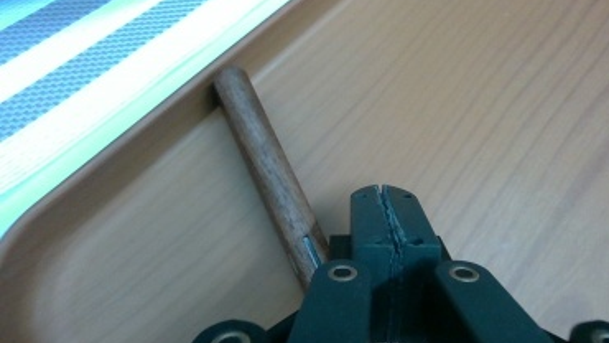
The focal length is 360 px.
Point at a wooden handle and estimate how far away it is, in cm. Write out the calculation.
Location: (275, 178)
Endpoints: (255, 184), (291, 167)
Apparent size = sqrt((291 - 255)^2 + (184 - 167)^2) = 40 px
Real size: about 1.2 cm
Distance = focal length * real size / apparent size = 360 * 1.2 / 40 = 10.8 cm
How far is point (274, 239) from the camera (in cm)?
10.8
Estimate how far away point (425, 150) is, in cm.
12.8
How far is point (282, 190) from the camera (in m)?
0.103
